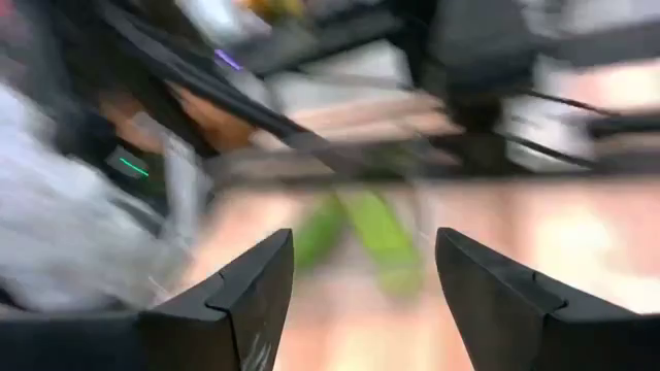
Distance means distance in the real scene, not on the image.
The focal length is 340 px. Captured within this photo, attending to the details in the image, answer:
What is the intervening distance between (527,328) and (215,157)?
43.2 cm

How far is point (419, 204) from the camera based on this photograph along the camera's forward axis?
384mm

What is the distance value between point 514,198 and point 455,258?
0.968 ft

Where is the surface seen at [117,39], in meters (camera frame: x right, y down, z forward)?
(-0.208, -0.143, 0.325)

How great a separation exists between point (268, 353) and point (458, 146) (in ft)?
1.11

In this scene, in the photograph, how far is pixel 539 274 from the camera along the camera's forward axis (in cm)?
7.3

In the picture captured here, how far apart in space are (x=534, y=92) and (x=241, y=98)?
276 millimetres

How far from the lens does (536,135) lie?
12.85 inches

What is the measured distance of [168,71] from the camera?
1.144ft

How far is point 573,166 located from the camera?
0.33 meters

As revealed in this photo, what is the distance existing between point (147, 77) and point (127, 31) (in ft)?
0.15

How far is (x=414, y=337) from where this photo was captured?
284 millimetres

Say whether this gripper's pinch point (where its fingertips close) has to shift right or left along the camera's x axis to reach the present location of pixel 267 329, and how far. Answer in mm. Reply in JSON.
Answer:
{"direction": "left", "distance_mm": 26}

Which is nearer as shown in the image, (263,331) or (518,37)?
(263,331)

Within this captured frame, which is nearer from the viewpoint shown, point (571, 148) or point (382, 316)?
point (382, 316)

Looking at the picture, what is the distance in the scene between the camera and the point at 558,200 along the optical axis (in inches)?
12.67

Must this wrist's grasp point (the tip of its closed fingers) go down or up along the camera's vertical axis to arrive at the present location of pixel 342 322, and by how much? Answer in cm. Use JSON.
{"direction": "down", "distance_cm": 11.0}

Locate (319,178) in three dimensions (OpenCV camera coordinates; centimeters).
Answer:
(-1.6, -1.0, 44.3)

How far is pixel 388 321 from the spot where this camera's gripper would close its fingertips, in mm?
223

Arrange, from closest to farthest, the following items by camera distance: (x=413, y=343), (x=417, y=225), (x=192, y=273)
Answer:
1. (x=413, y=343)
2. (x=417, y=225)
3. (x=192, y=273)

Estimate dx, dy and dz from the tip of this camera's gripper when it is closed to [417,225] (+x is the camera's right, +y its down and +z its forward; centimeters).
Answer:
(8.2, 2.3, 25.6)

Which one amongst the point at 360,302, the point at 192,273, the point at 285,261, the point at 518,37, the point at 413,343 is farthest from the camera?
the point at 192,273

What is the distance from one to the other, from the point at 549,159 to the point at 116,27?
1.463ft

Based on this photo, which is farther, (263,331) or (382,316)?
(382,316)

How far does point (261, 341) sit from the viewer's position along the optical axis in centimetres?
7.6

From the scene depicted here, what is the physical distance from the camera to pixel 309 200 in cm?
45.1

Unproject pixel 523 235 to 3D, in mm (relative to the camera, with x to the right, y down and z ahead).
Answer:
(179, 45, 312)
